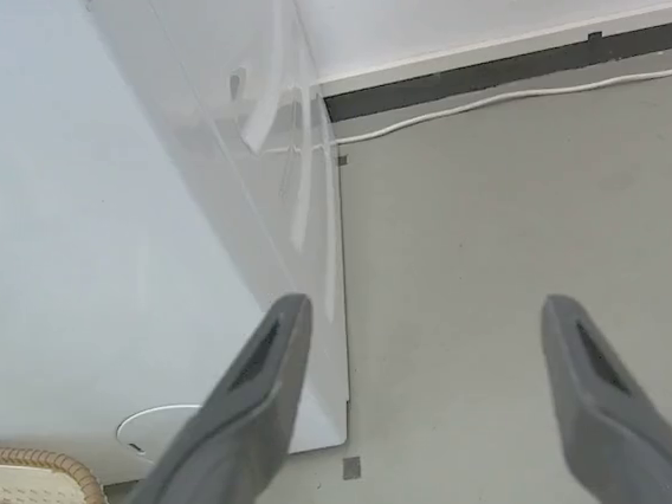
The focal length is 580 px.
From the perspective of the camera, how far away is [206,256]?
32.4cm

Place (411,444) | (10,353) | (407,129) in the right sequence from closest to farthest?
(10,353)
(411,444)
(407,129)

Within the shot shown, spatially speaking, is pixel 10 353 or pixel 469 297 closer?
pixel 10 353

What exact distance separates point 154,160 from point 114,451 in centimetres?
30.3

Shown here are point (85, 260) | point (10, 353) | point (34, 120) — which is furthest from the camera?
point (10, 353)

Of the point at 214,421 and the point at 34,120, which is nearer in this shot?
the point at 214,421

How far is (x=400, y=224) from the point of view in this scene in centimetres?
71.5

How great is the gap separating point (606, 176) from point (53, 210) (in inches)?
23.58

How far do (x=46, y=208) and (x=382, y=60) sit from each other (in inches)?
24.43

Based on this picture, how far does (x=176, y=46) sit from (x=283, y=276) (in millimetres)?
167

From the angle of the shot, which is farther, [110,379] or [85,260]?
[110,379]

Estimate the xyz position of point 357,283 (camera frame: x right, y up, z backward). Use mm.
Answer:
(25, -36, -671)

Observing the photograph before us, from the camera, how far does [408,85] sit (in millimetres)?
850

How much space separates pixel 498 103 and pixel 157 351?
0.623m

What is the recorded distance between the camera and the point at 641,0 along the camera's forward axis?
748 millimetres

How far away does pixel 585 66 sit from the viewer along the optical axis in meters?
0.809

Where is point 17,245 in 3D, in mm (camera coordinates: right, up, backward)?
(-161, 3, -316)

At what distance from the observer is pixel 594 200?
25.73 inches

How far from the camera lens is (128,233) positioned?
0.311m

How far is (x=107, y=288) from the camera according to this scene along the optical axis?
34.0 centimetres

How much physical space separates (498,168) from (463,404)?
33.5 centimetres

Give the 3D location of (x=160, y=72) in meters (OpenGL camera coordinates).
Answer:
(-0.078, 0.081, -0.277)

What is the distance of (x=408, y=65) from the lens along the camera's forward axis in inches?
32.71
